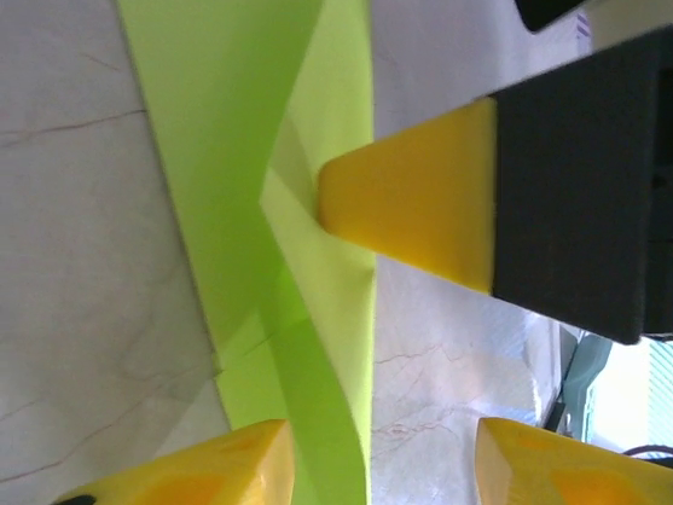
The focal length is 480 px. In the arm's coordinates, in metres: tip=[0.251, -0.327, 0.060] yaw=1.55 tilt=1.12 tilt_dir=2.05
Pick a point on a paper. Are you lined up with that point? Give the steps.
Paper: at (243, 155)
Spot straight below the gripper: (230, 413)
Offset right in the picture: about 0.002 m
Offset up in the picture: about 0.062 m
Picture right, in the arm's axes = (cos(yaw), sin(yaw)) = (cos(1.55), sin(1.55)) = (0.021, 1.000)
Picture up, in the arm's axes = (-sin(yaw), cos(yaw)) = (-1.000, 0.021)
Move = offset right * picture right + offset up * picture up = 0.002 * (0.021, 1.000) + 0.062 * (-1.000, 0.021) = (-0.062, 0.003) m
Goal = tip + move = (0.251, -0.327) + (-0.062, 0.003) = (0.189, -0.324) m
Length of the move = sqrt((-0.062)^2 + 0.003^2) = 0.062 m
Lined up (within 0.02 m)? 0.062 >= 0.02, so no
